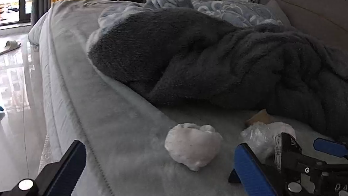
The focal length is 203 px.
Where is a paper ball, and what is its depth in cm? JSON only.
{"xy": [193, 145], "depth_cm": 22.2}
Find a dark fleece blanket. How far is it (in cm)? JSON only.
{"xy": [226, 65], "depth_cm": 34.2}
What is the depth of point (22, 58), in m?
1.24
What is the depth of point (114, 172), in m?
0.22
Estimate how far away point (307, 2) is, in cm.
144.6
